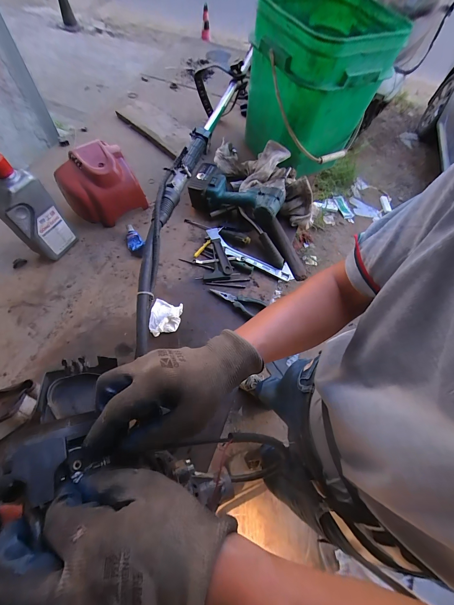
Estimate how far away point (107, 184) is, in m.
0.59
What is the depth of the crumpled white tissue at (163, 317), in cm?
56.8
